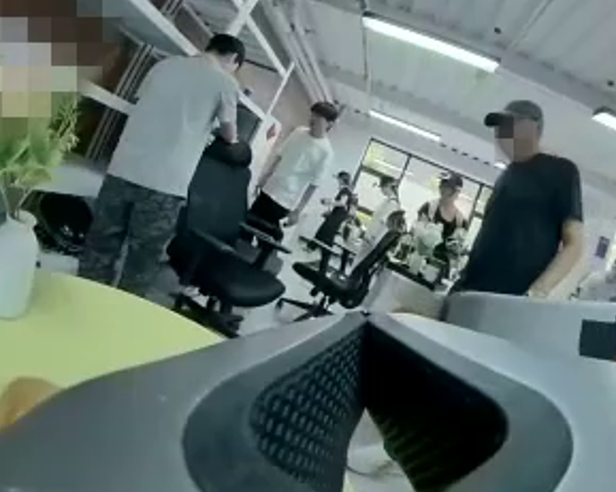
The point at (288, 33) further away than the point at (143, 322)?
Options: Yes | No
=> Yes
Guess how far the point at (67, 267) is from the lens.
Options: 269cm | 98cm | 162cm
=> 162cm
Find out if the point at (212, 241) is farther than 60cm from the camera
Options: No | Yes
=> Yes
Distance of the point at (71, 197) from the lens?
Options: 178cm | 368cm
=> 178cm
